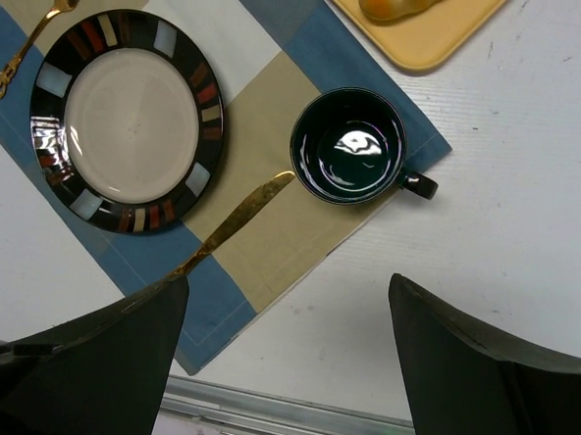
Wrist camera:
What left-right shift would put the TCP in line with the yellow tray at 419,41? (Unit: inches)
4.3 in to the right
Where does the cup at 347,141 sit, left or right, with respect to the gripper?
right
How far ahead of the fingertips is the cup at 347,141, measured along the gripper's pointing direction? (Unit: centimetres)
~22.3 cm
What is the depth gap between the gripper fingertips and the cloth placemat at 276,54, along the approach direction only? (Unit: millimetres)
~295 mm
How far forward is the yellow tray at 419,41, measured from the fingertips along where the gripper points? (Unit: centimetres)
~28.0 cm
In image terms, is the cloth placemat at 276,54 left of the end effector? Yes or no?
yes
